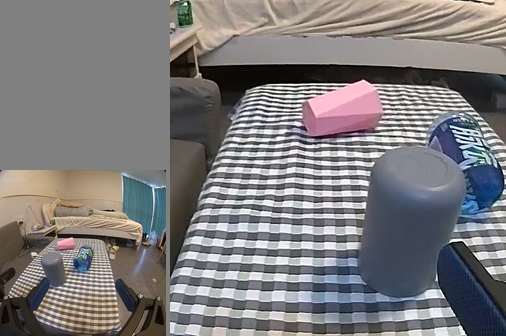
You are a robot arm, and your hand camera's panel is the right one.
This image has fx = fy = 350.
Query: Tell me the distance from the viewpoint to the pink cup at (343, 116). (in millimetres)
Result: Estimated at 444 mm.
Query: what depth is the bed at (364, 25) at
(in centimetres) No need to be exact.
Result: Depth: 144 cm.
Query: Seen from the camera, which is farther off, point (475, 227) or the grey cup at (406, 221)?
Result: I think point (475, 227).
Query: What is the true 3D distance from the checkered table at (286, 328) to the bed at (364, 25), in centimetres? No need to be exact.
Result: Best guess: 143 cm.
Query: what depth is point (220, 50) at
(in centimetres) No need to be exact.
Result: Close to 146 cm.
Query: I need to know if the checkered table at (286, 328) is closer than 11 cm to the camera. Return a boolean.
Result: false
